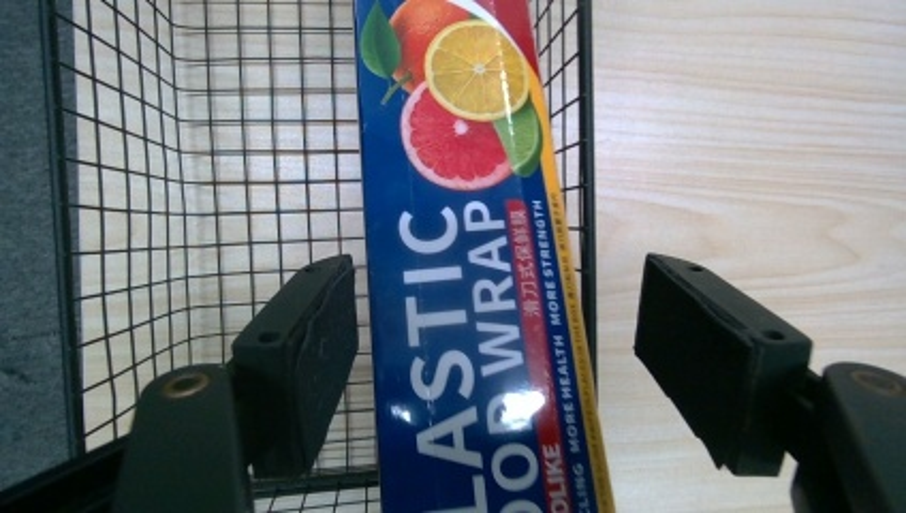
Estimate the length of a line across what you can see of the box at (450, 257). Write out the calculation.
True span ≈ 4.8 cm
Opposite edges: (367, 262), (568, 250)
Span in pixels = sqrt((568 - 367)^2 + (262 - 250)^2) = 201 px
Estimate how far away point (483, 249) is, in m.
0.110
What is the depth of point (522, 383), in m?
0.102
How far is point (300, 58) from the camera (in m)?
0.198
